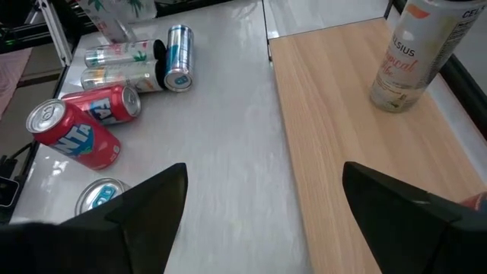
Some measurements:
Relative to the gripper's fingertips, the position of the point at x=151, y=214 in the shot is lower.
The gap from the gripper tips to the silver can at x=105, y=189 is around 20.4cm.
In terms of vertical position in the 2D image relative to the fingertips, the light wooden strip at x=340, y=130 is further up.
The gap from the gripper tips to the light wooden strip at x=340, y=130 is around 25.4cm.
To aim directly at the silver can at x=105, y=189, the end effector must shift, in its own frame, down.
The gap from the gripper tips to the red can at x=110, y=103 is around 39.5cm.
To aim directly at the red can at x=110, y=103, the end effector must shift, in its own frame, down.
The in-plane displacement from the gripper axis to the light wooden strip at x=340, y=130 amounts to 11.9cm right and 5.3cm down.
